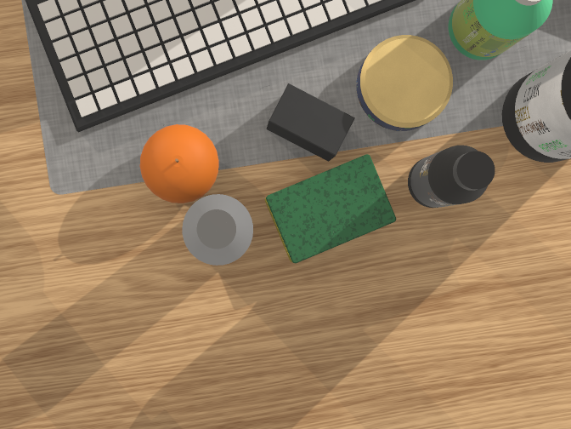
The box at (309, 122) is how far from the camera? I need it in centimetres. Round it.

around 79 cm

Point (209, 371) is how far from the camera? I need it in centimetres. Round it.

around 84 cm

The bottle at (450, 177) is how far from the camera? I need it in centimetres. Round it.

around 73 cm

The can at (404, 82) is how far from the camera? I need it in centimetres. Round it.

around 82 cm

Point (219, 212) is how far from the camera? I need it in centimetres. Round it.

around 68 cm

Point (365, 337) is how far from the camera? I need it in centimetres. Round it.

around 85 cm

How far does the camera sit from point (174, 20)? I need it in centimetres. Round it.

around 83 cm

